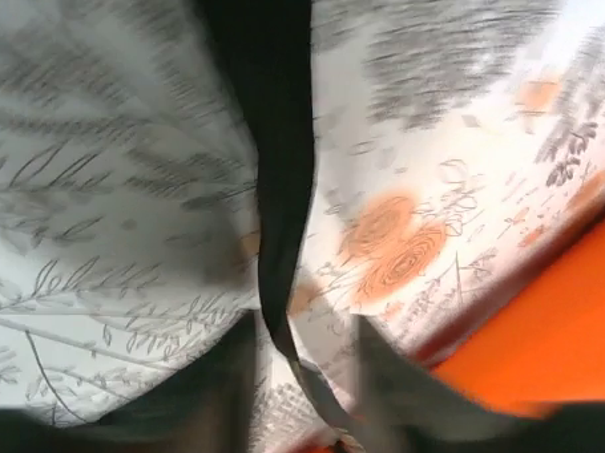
how far from the ribbon at (274, 202) are the gripper tips right now
Answer:
4.1cm
